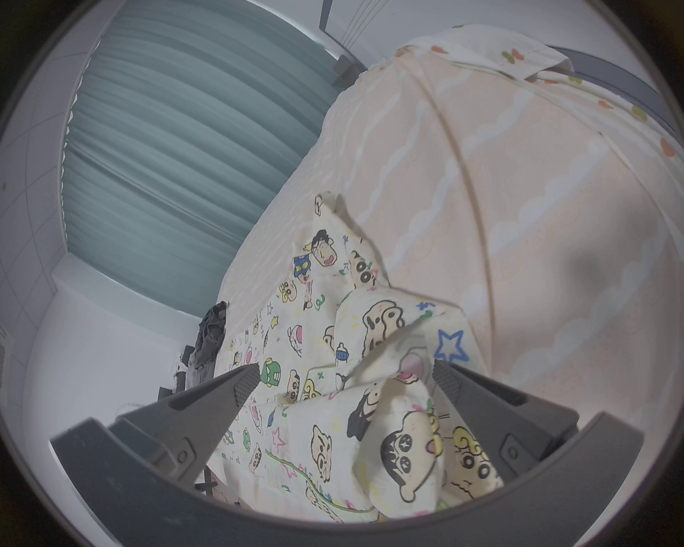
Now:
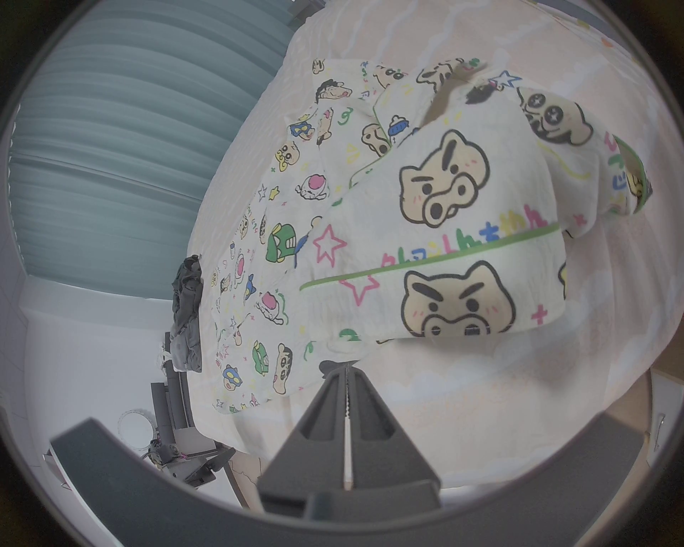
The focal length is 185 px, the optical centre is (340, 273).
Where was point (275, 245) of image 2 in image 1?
[267, 372]
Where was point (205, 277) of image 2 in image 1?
[227, 332]
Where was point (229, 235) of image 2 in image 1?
[248, 317]
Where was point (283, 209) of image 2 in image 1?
[276, 345]
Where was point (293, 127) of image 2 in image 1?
[296, 261]
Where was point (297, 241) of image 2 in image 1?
[281, 378]
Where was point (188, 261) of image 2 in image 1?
[216, 309]
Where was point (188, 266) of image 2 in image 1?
[216, 313]
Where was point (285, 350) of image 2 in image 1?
[258, 450]
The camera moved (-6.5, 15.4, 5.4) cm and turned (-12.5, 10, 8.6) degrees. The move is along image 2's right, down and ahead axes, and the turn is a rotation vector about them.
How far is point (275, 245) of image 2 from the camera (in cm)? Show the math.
In image 1: (267, 372)
Lens distortion: too large to triangulate
Depth ≈ 21.4 cm
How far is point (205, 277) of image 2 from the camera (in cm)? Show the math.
In image 1: (227, 332)
Lens distortion: too large to triangulate
Depth ≈ 54.6 cm
